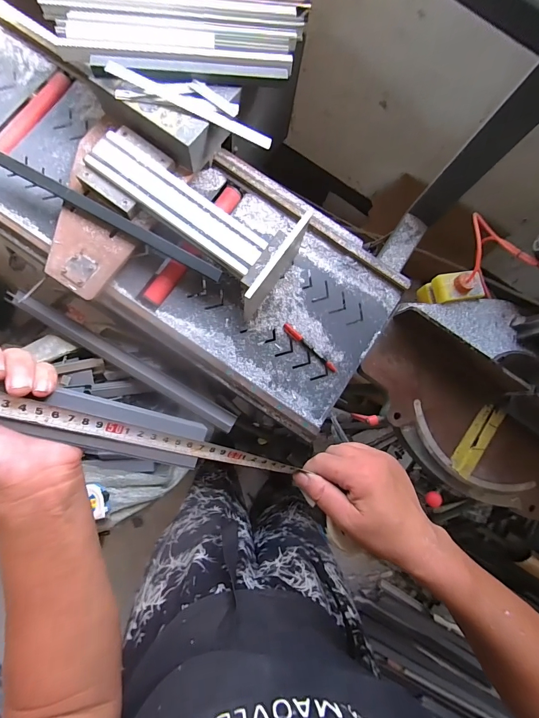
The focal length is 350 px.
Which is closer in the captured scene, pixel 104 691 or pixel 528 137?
pixel 104 691

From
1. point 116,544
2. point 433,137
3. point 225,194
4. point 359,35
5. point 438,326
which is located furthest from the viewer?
point 116,544

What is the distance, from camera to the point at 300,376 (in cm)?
71.8

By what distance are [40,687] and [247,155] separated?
105.5 centimetres

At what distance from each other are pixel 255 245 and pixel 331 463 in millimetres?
464

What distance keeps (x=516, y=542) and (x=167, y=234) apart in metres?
1.623

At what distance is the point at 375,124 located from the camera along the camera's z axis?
102.5cm

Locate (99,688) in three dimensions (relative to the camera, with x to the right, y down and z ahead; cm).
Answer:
(-13.8, 26.6, 28.3)

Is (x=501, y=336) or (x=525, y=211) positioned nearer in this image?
(x=501, y=336)

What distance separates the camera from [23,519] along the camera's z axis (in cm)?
22.8

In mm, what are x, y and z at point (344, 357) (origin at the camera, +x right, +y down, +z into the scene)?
(157, -3, 733)

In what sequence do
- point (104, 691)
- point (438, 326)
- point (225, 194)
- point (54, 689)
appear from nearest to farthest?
point (54, 689) < point (104, 691) < point (438, 326) < point (225, 194)

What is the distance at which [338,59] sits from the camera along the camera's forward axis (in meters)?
0.915

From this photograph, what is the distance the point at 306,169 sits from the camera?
4.673ft

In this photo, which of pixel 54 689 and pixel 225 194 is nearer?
pixel 54 689

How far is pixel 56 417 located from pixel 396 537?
0.923ft

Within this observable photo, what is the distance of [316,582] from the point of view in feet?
1.592

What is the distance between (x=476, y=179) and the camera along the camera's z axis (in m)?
0.631

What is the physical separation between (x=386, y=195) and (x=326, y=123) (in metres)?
0.297

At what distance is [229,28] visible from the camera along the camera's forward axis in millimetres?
675

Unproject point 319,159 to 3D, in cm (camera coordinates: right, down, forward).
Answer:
(17.7, -70.1, 123.2)

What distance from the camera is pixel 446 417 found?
726 mm

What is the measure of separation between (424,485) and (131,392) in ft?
3.663
